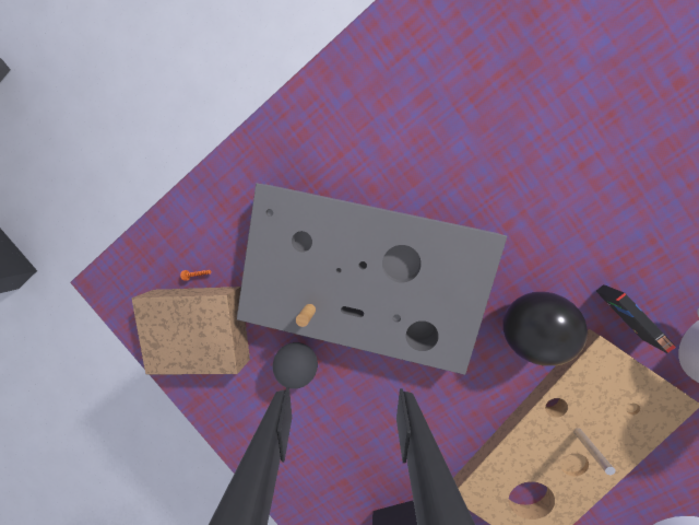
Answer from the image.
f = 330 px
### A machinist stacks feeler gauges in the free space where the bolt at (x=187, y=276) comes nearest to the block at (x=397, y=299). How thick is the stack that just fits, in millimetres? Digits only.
40

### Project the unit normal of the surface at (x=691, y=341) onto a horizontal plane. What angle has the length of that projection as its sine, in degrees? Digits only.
90

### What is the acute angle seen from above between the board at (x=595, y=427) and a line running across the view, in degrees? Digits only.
57

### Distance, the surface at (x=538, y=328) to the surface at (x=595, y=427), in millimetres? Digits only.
128

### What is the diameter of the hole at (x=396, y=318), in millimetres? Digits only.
7

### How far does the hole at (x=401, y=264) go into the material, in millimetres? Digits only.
11

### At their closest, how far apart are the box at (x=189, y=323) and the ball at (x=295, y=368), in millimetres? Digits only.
31

